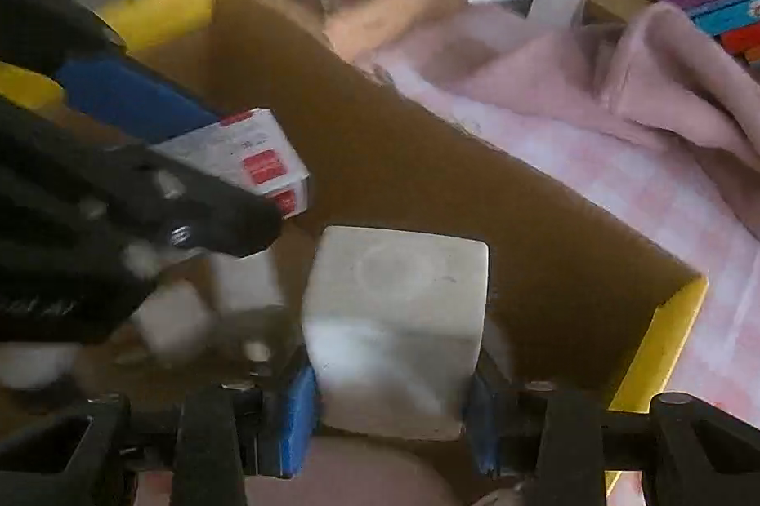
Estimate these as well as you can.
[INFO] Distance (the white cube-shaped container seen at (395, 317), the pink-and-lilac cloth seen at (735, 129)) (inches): 13.9
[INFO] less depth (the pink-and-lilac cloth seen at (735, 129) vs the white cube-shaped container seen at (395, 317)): white cube-shaped container
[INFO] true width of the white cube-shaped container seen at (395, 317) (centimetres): 3.5
